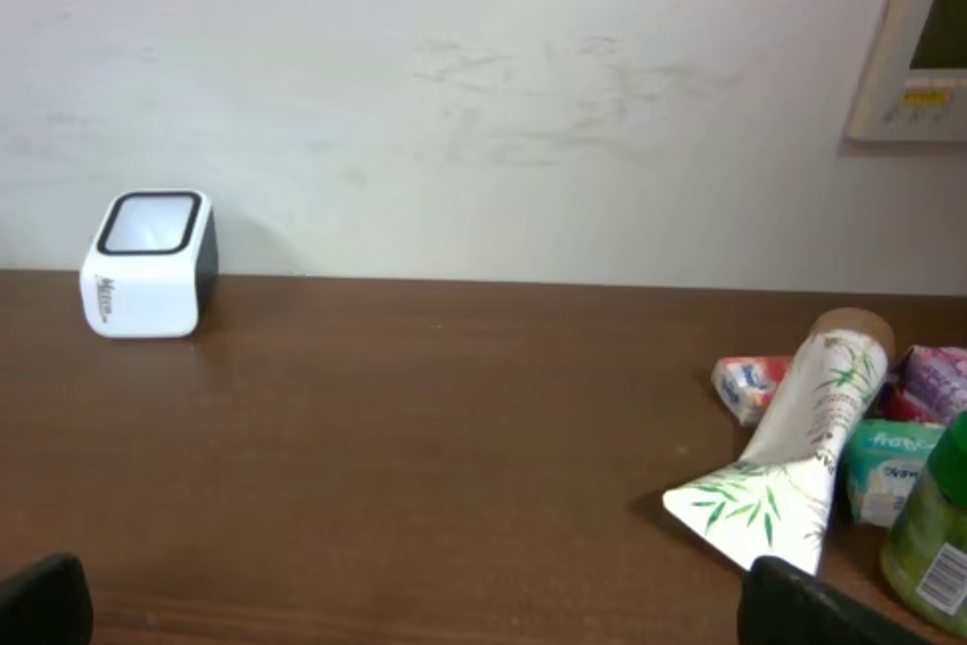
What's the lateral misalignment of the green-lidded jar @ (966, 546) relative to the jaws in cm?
right 23.2 cm
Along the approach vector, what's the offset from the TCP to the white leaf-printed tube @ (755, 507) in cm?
18.5 cm
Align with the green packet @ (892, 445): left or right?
right
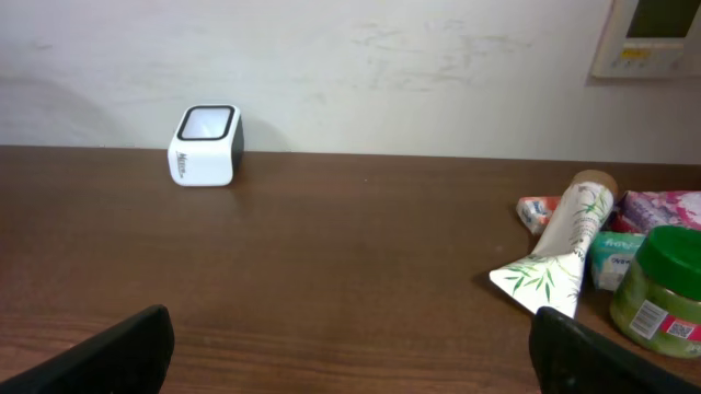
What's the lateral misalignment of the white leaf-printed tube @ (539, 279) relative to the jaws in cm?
right 17.0 cm
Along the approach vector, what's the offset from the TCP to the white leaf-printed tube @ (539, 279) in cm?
18.5 cm
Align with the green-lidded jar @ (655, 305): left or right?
right
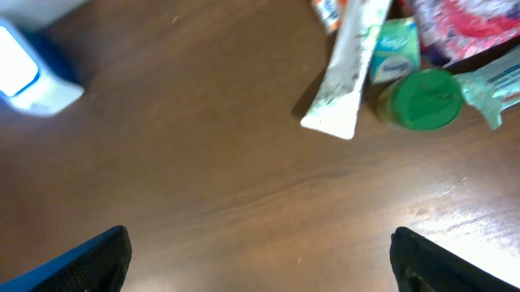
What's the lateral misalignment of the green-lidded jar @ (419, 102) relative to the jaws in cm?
right 17.5 cm
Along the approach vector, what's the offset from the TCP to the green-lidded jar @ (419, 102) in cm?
20.8 cm
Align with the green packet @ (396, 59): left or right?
right
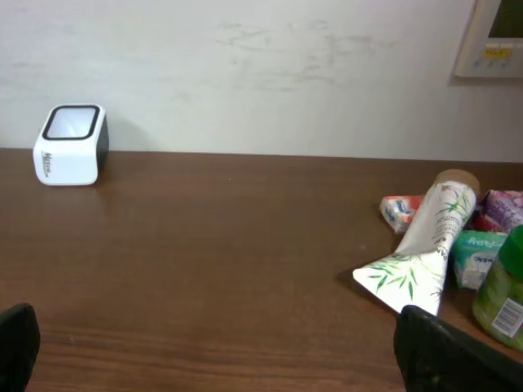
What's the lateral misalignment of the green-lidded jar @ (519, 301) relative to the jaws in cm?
right 23.2 cm
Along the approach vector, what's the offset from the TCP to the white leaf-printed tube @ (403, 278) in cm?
18.5 cm
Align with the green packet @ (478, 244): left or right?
right
